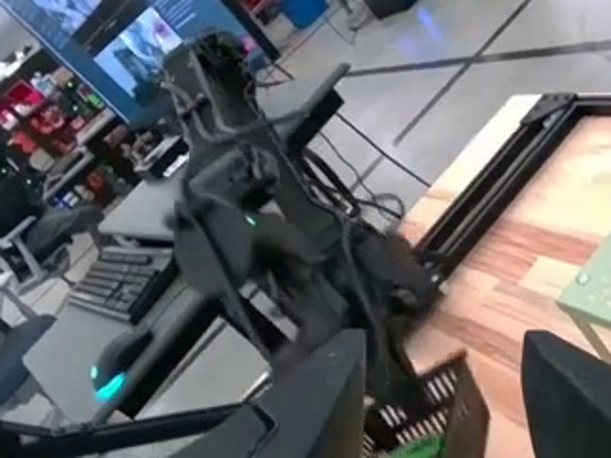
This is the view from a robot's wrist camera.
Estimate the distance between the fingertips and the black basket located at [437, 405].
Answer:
363 millimetres in a straight line.
